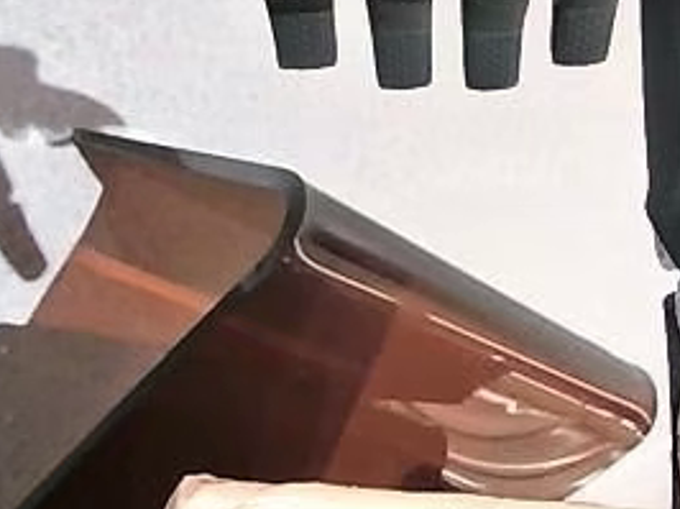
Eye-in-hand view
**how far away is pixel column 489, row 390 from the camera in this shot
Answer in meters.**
0.407

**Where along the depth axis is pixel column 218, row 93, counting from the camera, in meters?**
0.577

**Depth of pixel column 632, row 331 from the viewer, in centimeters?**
83.3

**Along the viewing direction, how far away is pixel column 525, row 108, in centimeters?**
74.5

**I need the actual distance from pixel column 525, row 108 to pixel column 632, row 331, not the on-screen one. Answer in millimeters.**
266

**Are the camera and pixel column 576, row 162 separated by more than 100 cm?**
No

